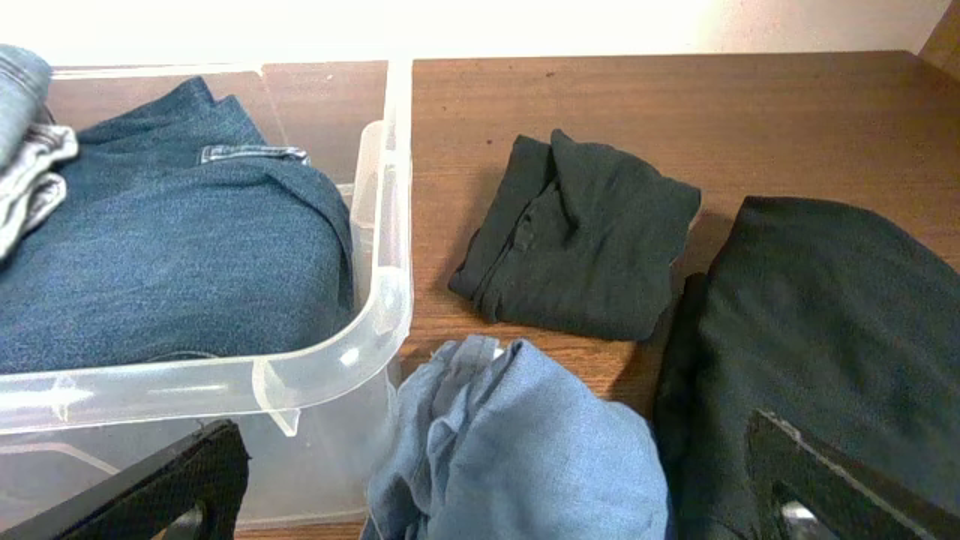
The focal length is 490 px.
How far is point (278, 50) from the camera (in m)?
0.558
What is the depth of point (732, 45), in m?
0.589
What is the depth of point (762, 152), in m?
0.430
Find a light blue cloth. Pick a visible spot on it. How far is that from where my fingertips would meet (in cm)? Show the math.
Where the fingertips would meet: pixel (474, 446), depth ≈ 9.5 cm
Light blue cloth: pixel (524, 449), depth ≈ 17.1 cm
Forward = object depth − fingertip depth = 17.1 − 9.5 = 7.6 cm
Right of the fingertips ≈ 1.7 cm
Down from the fingertips ≈ 2.9 cm
Distance = √(forward² + right² + down²) = √(7.6² + 1.7² + 2.9²) = 8.3 cm
